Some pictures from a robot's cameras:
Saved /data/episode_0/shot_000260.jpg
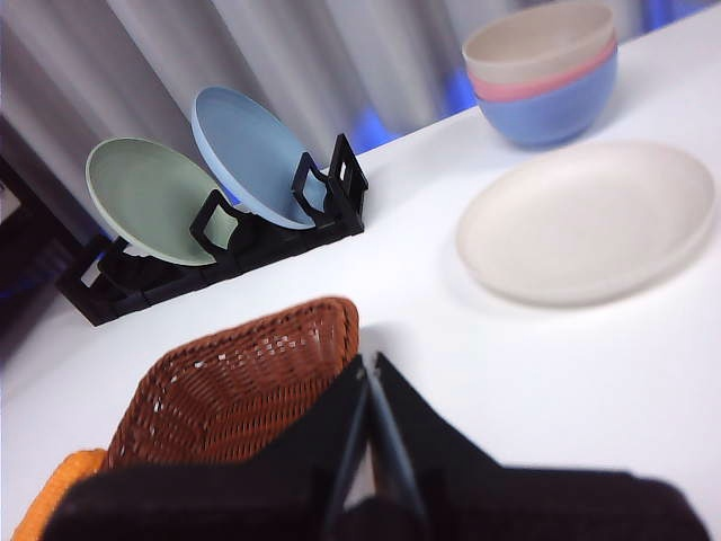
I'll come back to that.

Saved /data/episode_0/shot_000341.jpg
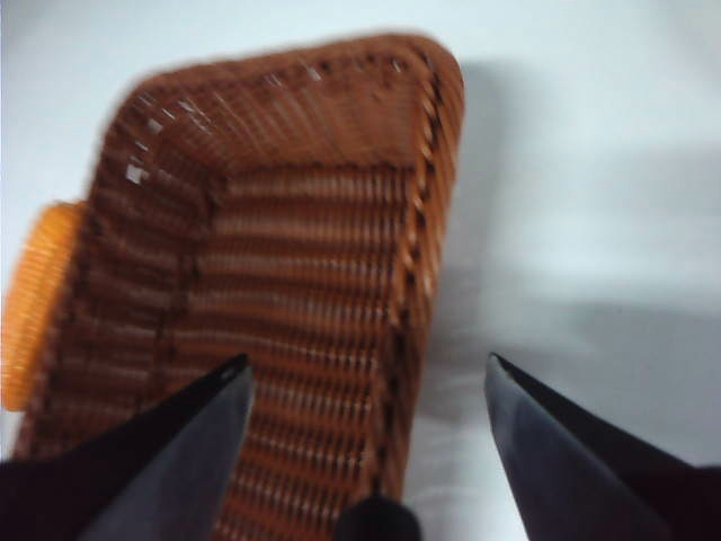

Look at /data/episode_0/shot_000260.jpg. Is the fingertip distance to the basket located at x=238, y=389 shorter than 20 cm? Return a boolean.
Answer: false
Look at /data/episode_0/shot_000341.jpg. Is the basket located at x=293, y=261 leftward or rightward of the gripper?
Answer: left
